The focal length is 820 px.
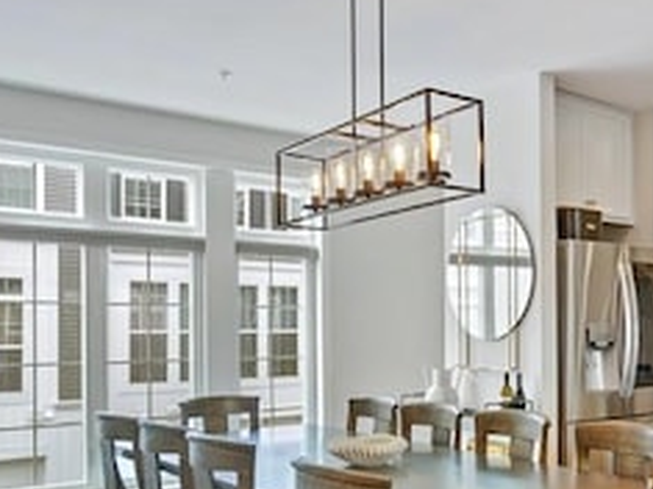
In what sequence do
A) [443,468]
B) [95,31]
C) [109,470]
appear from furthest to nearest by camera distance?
[95,31] > [109,470] > [443,468]

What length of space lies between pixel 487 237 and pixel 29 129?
2.91m

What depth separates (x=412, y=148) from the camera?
13.6 feet

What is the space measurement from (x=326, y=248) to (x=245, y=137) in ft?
3.23

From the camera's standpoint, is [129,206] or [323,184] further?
[129,206]

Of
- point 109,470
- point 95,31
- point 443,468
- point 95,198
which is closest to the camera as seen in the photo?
point 443,468

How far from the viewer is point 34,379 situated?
5895 mm

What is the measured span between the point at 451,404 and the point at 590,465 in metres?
1.11

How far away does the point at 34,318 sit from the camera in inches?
233

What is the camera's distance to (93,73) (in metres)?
5.42

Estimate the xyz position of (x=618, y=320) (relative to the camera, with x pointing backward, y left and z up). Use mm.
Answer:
(-4741, -1776, -459)

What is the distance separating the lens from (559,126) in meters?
5.06

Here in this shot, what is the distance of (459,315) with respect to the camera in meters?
5.44

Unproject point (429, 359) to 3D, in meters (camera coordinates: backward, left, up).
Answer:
(-6.29, -0.81, -0.90)

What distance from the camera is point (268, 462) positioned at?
339 cm

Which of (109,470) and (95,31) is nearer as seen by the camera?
(109,470)

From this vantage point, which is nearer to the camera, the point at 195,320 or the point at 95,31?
the point at 95,31

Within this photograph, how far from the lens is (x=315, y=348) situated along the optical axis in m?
6.57

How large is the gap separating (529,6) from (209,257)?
3210 mm

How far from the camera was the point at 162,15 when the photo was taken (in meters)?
4.37

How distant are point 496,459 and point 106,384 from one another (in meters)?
3.51

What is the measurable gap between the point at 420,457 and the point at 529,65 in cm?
246

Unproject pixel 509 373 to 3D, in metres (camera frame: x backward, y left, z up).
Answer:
(-4.87, -1.12, -0.79)
